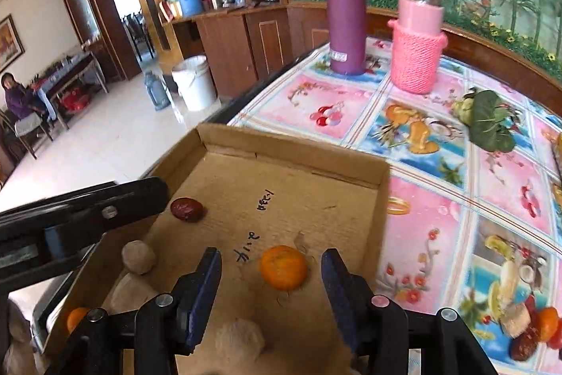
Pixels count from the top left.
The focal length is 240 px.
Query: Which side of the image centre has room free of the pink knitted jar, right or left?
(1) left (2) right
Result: (1) left
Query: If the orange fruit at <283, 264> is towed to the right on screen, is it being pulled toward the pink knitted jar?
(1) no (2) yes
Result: (2) yes
